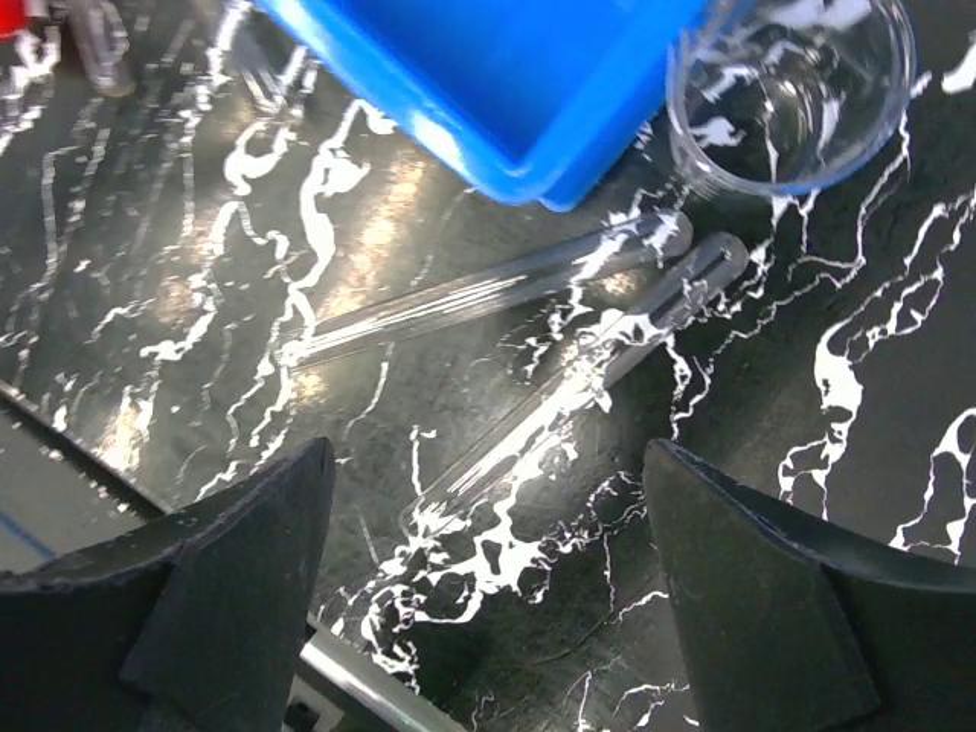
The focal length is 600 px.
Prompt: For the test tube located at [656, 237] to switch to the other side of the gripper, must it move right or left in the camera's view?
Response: left

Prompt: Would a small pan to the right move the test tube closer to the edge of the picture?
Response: no

